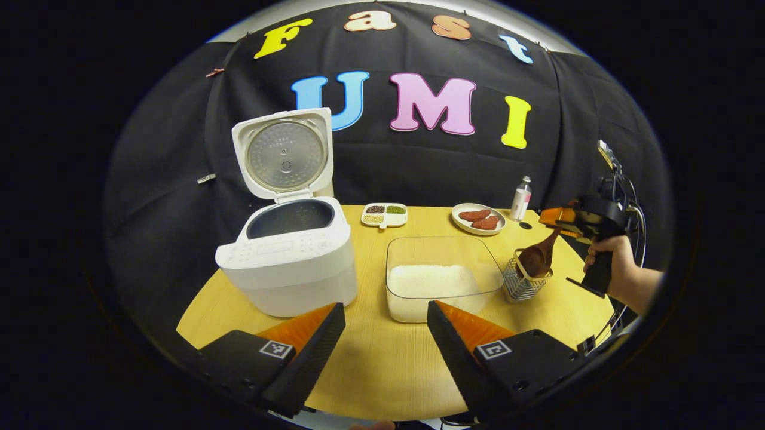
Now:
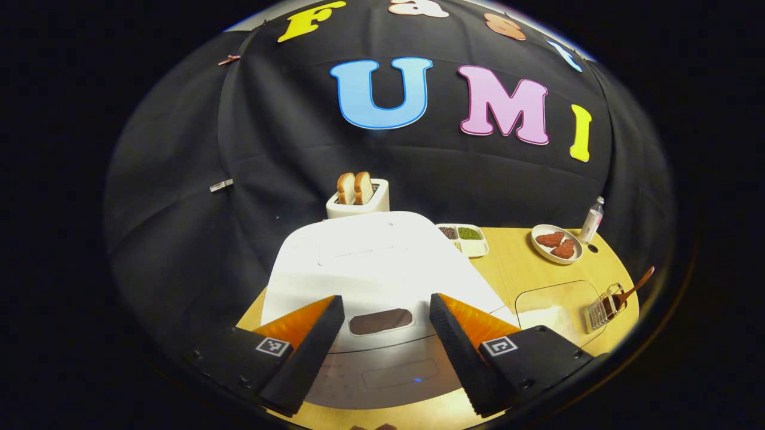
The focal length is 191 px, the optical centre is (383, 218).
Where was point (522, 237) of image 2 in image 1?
[446, 213]
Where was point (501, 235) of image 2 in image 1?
[425, 212]
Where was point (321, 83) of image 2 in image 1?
[285, 96]
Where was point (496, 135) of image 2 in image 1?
[422, 130]
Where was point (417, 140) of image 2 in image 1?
[356, 137]
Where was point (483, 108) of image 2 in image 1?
[410, 108]
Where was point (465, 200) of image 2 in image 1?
[396, 185]
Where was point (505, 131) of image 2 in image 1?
[430, 126]
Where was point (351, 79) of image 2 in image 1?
[306, 93]
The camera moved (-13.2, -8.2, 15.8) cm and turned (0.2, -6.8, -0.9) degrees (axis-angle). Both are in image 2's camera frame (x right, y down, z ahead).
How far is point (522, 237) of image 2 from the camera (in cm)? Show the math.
In image 1: (446, 213)
Lens distortion: too large to triangulate
Estimated depth ≈ 50.4 cm
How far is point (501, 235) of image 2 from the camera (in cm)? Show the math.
In image 1: (425, 212)
Lens distortion: too large to triangulate
Estimated depth ≈ 52.8 cm
